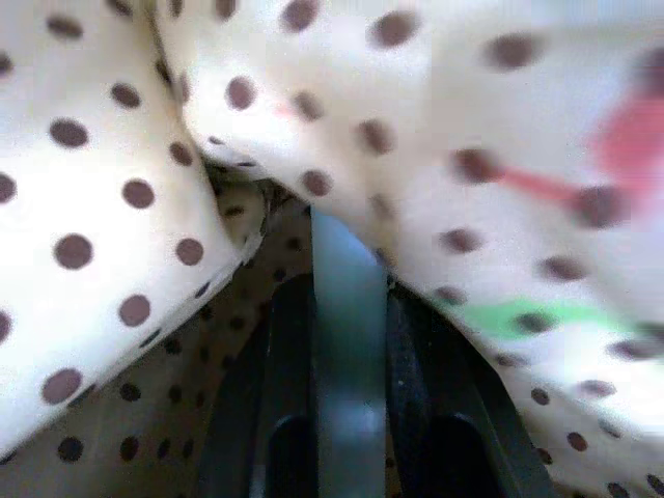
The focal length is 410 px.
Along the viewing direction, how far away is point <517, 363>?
70 mm
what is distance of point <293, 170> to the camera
66 mm
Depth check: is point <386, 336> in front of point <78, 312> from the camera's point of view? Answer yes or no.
no
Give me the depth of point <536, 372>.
69 mm
